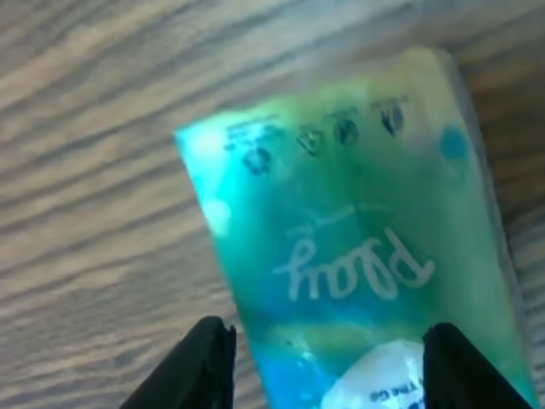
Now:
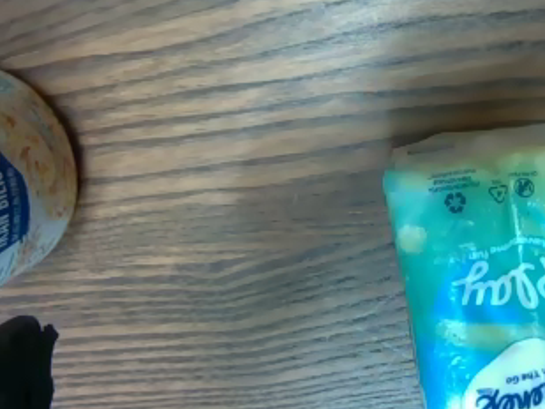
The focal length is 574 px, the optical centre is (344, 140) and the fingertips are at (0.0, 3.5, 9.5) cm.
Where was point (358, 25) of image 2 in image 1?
[210, 32]
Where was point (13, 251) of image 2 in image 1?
out of view
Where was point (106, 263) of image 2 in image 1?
out of view
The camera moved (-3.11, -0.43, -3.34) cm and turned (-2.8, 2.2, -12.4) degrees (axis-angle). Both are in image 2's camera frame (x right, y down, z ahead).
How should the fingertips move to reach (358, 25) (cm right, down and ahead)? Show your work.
Same point in image 1: (210, 32)
Lens distortion: small
With the camera's turn undone = (210, 32) rotated by (2.8, -2.2, 12.4) degrees = (215, -28)
Disparity in x = 215 − 358 = -143 px
Pixels from centre = 215 − 344 = -129 px
Depth = (focal length × move right − pixels from centre × move ahead) / disparity = (574 × (-3.11) − (-129) × (-3.34)) / (-143) = (-1785.14 − 430.86) / (-143) = -2216 / (-143) = 15.5 cm
Right of the camera = (x − centre x) × depth / focal length = (358 − 344) × 15.5 / 574 = 0.4 cm
Down from the camera = (y − centre y) × depth / focal length = (25 − 140) × 15.5 / 574 = -3.1 cm
Offset = (right, down, depth) − fingertips = (0.4, -3.1, 15.5) − (0.0, 3.5, 9.5) = (0.4, -6.6, 6.0) cm
Between the fingers? no
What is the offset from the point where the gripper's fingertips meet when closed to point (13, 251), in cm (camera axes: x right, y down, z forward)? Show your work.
Same point in image 1: out of view, so can't triangulate
Depth ≈ 14.6 cm
Right of the camera = (x − centre x) × depth / focal length = (13 − 344) × 14.6 / 574 = -8.4 cm
Down from the camera = (y − centre y) × depth / focal length = (251 − 140) × 14.6 / 574 = 2.8 cm
Offset = (right, down, depth) − fingertips = (-8.4, 2.8, 14.6) − (0.0, 3.5, 9.5) = (-8.4, -0.7, 5.1) cm
Between the fingers? no
